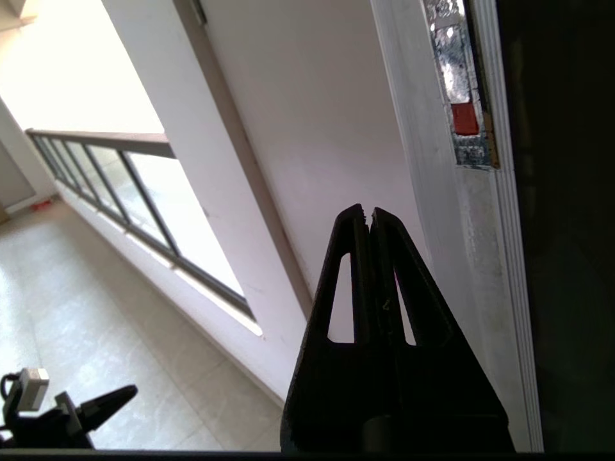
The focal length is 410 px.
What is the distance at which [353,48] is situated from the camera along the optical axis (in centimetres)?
53.5

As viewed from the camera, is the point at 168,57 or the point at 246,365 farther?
the point at 246,365

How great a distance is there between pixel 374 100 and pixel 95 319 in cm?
333.8

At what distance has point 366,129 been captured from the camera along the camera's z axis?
0.591 metres

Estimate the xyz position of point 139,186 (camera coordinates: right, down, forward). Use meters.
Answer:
(-0.900, -0.238, 2.296)

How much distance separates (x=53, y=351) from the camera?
3.065m

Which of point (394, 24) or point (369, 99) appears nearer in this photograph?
point (394, 24)

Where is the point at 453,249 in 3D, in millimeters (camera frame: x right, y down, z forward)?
(89, 11, 248)

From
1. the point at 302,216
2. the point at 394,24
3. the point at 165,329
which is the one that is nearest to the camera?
the point at 394,24

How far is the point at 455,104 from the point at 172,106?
0.996 metres

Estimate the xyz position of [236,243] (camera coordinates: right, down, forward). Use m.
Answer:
(-0.207, 0.037, 1.227)

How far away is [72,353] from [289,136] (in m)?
2.909

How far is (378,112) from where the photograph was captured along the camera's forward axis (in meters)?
0.556

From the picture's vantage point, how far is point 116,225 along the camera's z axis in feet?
11.396

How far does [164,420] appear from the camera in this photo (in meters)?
2.106

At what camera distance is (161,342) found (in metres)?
2.701

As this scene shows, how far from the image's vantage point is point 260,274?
119.4cm

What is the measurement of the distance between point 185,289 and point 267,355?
0.881 m

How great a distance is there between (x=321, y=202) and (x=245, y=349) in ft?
4.206

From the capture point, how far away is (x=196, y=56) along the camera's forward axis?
0.833 m

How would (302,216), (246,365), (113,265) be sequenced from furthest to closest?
(113,265), (246,365), (302,216)

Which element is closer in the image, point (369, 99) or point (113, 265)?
point (369, 99)
